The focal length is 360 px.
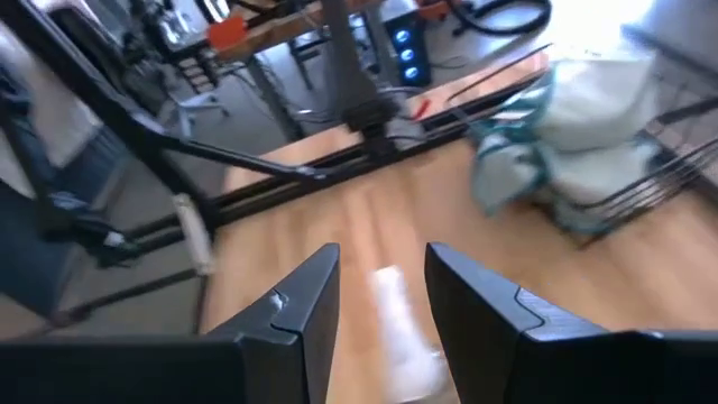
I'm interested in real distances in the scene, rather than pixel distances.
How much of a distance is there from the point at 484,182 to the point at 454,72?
7.463 ft

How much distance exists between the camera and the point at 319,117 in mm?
2293

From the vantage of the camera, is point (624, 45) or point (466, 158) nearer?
point (466, 158)

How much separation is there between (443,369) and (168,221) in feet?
2.19

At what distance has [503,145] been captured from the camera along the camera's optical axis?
17.53 inches

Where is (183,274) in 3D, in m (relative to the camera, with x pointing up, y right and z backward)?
(-0.142, -0.333, -0.692)

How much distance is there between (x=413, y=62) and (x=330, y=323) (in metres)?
2.58

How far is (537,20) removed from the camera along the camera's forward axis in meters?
2.61

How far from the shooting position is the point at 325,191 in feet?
2.34

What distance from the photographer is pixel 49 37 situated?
1.553 feet

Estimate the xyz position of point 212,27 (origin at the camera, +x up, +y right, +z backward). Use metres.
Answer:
(0.781, -0.661, -1.642)

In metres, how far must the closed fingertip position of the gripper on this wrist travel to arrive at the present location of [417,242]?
0.46

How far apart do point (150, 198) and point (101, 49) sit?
113.4 centimetres

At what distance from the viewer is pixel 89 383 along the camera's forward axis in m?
0.03

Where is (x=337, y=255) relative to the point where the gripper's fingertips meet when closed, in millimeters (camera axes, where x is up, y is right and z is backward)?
(3, -16, 9)

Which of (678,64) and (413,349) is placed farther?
(678,64)

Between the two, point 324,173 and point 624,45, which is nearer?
point 324,173

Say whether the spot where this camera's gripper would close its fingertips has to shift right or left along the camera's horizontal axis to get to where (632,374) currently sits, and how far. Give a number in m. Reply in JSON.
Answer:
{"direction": "right", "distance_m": 0.020}

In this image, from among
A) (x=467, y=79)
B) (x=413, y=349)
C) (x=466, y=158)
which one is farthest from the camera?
(x=467, y=79)

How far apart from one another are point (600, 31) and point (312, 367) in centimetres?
281.7

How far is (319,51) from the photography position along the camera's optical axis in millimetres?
3136

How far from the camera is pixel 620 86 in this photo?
1.387ft

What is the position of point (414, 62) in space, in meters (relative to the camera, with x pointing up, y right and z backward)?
(0.925, 0.377, -2.449)

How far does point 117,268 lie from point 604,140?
91.0 centimetres

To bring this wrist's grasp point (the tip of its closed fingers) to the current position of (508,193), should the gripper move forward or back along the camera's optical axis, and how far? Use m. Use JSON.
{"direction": "forward", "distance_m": 0.324}

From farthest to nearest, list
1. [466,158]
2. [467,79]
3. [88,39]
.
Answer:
[88,39] → [467,79] → [466,158]

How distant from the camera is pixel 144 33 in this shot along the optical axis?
1.70 metres
